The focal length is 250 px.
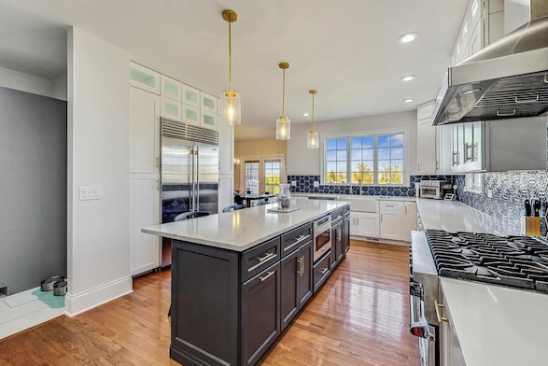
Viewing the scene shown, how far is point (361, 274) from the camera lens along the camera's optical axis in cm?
324

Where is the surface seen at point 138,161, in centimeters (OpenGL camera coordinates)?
(-167, 26, -310)

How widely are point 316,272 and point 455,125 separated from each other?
1.97 m

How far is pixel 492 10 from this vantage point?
1.50m

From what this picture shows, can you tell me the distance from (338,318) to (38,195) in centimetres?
353

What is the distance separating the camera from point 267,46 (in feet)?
8.26

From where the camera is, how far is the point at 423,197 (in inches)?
179

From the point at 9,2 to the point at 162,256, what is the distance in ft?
9.44

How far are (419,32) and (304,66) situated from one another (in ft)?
4.07

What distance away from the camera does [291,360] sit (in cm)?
175

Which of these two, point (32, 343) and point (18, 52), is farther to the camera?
point (18, 52)

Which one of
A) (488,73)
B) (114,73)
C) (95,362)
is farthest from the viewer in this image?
(114,73)

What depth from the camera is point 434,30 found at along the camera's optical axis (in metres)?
2.19

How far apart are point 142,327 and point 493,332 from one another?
7.95ft

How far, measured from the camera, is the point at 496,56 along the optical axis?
110 centimetres

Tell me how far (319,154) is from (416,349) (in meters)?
4.51

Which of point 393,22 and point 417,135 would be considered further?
point 417,135

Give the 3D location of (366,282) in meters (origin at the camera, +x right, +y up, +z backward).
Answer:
(1.14, -1.22, -3.01)

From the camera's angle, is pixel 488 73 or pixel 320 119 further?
pixel 320 119

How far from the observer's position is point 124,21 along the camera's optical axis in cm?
220

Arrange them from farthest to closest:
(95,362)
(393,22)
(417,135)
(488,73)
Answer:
(417,135) → (393,22) → (95,362) → (488,73)

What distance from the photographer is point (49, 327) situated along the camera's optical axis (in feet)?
7.22

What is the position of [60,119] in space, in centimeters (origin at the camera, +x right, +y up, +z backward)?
(-259, 77, -306)
